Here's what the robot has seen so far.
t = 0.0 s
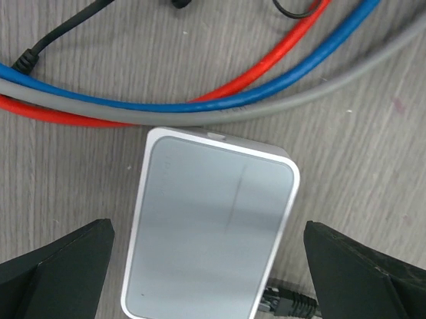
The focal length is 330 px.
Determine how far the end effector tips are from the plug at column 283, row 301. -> ~0.065m
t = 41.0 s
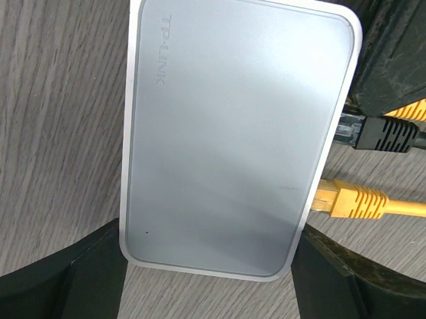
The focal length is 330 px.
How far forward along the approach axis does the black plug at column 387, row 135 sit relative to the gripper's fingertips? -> ~0.011m
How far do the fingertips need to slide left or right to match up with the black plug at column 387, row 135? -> right by 0.068m
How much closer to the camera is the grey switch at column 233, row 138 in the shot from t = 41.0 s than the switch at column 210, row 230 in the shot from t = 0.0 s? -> 0.044m
